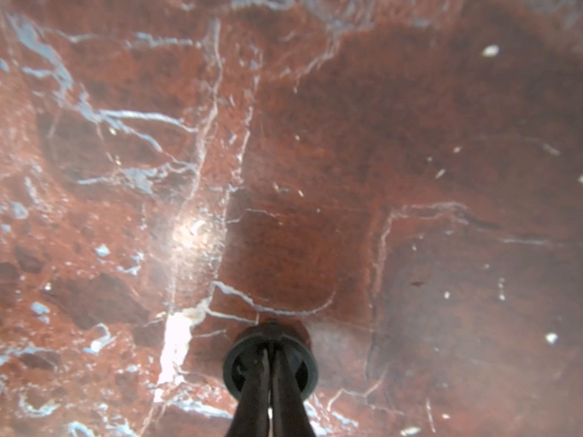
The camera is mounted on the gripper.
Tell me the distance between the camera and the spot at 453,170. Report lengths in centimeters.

8.1

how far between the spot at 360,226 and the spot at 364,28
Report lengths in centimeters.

5.3

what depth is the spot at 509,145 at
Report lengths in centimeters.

8.0

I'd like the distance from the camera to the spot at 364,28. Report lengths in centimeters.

6.9

